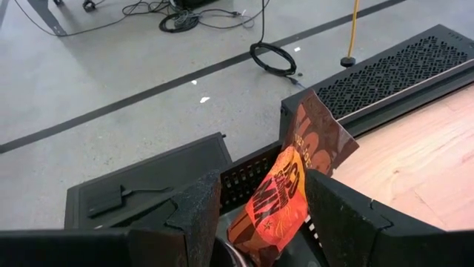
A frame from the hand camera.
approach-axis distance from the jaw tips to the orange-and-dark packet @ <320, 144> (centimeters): 2.6
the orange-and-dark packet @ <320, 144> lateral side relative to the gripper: right
